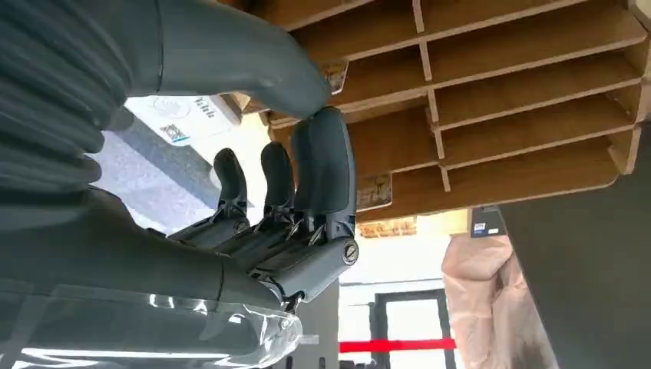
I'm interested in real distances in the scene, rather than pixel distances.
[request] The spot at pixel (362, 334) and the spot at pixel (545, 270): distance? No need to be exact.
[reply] ~336cm
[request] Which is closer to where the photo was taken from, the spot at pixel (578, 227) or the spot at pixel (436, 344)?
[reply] the spot at pixel (578, 227)
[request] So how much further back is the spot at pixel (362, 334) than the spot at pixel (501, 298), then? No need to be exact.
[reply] ~255cm
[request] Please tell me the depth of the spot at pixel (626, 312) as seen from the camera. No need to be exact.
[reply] ~20cm
